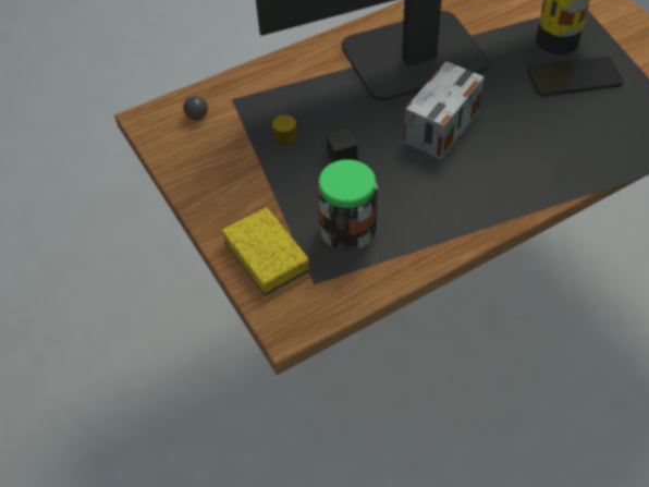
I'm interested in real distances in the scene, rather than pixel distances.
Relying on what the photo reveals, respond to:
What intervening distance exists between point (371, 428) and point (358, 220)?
0.730 metres

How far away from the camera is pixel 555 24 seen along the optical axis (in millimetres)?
1420

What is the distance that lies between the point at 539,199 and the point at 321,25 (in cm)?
145.3

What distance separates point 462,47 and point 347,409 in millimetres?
783

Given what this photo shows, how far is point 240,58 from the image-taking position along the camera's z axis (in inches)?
97.65

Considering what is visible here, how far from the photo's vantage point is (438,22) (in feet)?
4.569

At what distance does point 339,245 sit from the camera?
1213mm

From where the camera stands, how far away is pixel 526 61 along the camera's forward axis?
4.780 feet

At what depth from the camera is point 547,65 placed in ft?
4.713

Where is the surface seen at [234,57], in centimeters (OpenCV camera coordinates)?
(-25.8, -53.6, 248.4)

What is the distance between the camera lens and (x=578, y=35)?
4.739ft

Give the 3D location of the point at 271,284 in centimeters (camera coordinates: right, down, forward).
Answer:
(-7.2, 5.6, 117.2)

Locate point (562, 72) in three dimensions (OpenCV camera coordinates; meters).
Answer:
(0.400, -0.288, 1.426)

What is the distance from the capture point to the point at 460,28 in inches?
59.02

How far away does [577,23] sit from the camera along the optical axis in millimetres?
1416
